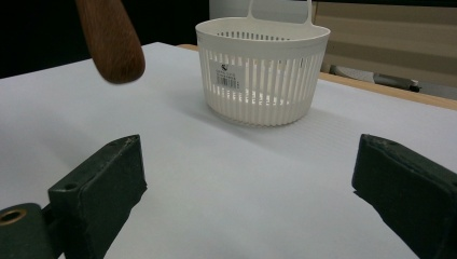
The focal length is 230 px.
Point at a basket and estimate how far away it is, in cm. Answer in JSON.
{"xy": [262, 54], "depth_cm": 23.1}
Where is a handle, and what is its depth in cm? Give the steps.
Pixel: (110, 35)
Edge pixels: (87, 46), (134, 30)
Apparent span = √((134 − 87)² + (46 − 30)²) = 50 px
Physical span ≈ 3.0 cm
Distance = focal length × physical span ÷ apparent span = 230 × 3.0 ÷ 50 = 13.8 cm
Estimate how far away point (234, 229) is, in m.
0.172
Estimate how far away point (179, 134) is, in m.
0.274
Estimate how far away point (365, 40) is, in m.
1.211
